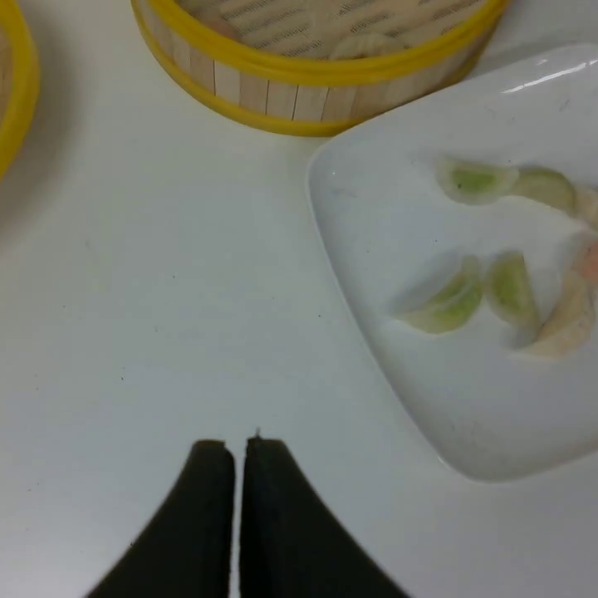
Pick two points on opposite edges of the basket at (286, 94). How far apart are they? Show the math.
Physical size ≈ 20.1 cm
Edge pixels: (164, 68), (471, 68)
Apparent size = 471 − 164 = 307 px
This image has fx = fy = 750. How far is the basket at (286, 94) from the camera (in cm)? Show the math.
Distance = focal length × physical size / apparent size = 750 × 20.1 / 307 = 49.1 cm
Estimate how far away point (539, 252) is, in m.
0.469
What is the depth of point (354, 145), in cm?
47.5
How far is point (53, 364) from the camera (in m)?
0.454
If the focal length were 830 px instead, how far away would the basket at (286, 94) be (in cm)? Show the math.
Distance = focal length × physical size / apparent size = 830 × 20.1 / 307 = 54.3 cm
